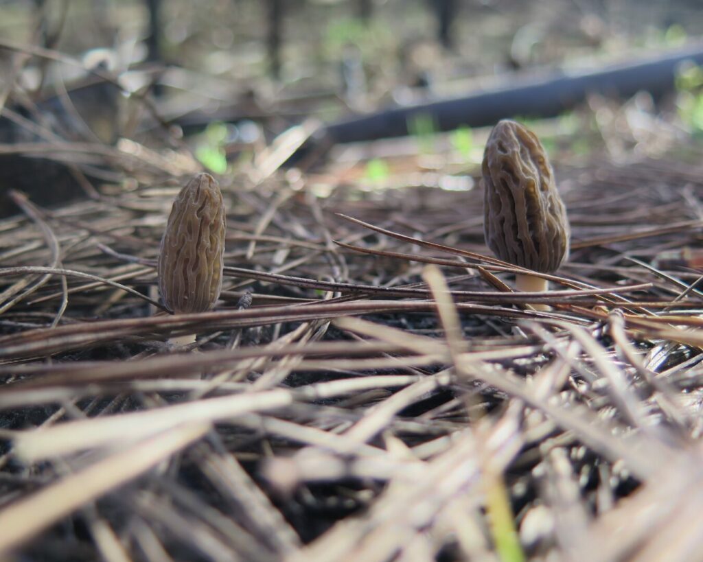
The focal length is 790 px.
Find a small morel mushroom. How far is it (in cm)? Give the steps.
Pixel: (522, 205)
Edge pixels: (505, 119), (544, 309)
Size in the image = sqrt((544 - 505)**2 + (309 - 119)**2) = 194 px
Physical size ~ 5.3 cm
Depth = focal length * physical size / size in the image = 790 * 5.3 / 194 = 21.6 cm
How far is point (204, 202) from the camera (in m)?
0.204
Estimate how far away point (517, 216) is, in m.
0.216
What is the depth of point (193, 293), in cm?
20.3
